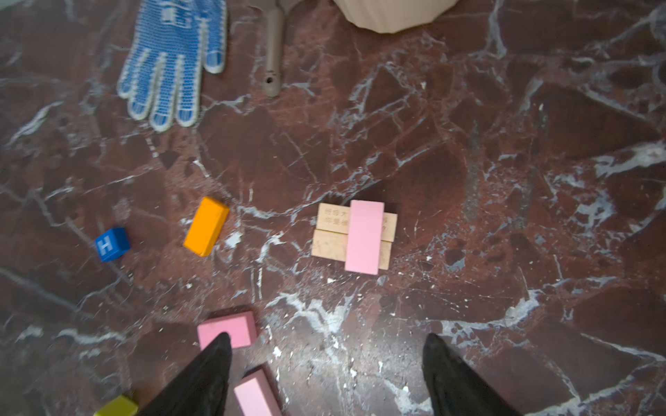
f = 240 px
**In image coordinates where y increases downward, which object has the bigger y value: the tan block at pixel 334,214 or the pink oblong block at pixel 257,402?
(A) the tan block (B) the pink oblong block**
(B)

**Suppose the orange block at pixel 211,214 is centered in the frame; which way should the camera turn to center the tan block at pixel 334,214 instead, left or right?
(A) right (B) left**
(A)

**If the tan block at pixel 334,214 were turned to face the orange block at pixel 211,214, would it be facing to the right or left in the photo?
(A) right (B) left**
(B)

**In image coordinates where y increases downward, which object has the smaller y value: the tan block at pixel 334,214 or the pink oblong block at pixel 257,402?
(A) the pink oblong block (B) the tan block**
(B)

